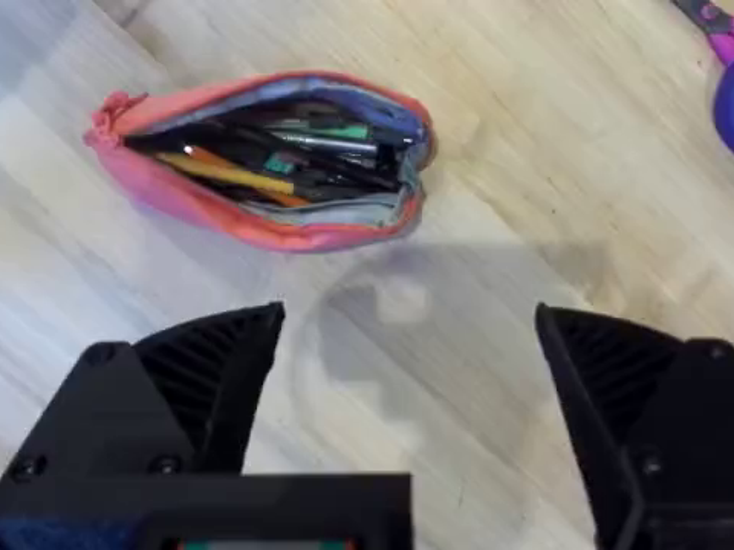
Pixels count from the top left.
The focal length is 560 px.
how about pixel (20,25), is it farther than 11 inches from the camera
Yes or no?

Yes.

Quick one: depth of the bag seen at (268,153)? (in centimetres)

39.4 centimetres.

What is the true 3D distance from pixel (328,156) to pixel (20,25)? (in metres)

0.253 metres.

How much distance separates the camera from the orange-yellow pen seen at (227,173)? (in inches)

15.1 inches.

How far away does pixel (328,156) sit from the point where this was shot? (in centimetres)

39.2 centimetres.

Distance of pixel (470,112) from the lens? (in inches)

16.6 inches.

